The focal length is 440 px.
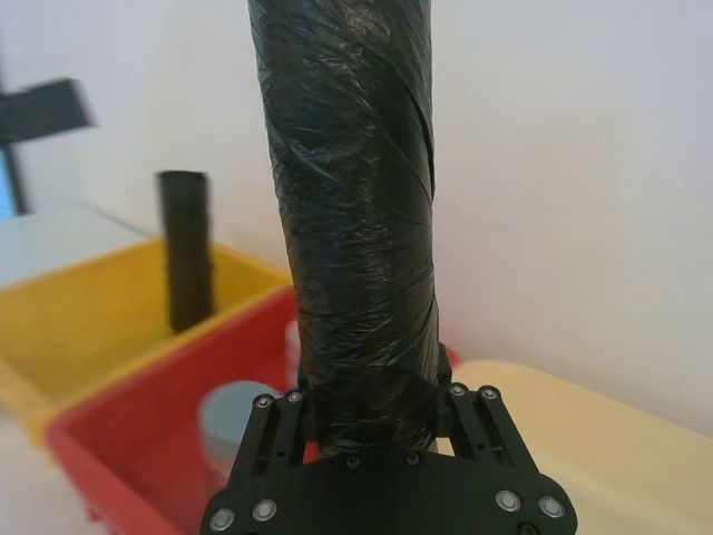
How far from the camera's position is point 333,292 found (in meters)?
0.120

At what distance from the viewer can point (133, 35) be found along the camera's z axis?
1.717ft

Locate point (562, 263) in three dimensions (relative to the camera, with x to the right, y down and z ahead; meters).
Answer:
(0.162, -0.003, 0.347)

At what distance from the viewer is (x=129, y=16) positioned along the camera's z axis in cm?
51.5

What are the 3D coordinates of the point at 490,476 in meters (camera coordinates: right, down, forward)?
(0.033, 0.052, 0.108)

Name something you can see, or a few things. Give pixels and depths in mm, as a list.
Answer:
- garbage bag [351, 190]: 107 mm

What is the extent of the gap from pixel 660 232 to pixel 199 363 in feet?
1.147

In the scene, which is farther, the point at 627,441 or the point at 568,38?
the point at 627,441

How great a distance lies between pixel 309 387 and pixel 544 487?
0.075m

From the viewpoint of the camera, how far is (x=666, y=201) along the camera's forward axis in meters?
0.292

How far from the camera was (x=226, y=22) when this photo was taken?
44.7 cm

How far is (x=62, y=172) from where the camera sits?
0.713 m

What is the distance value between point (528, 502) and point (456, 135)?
307mm

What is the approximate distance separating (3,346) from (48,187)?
491mm

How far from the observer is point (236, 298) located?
46.9cm

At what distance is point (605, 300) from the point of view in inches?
13.32

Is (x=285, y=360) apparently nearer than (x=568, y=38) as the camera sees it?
No

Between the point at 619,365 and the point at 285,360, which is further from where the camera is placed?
the point at 285,360
